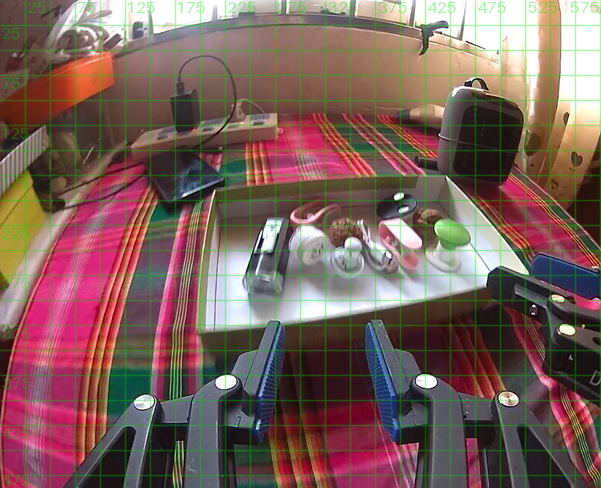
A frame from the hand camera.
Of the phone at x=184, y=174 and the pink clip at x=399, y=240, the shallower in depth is the pink clip.
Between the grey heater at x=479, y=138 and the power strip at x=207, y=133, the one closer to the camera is the grey heater.
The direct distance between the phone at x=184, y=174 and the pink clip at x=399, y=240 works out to 0.267 metres.
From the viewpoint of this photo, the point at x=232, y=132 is 0.401 metres away.
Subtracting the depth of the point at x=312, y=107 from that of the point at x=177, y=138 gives -0.154 metres.
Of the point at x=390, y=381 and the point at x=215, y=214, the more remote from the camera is the point at x=215, y=214.
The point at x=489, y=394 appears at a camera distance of 0.133 metres.
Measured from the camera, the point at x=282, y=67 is 0.486 metres away.
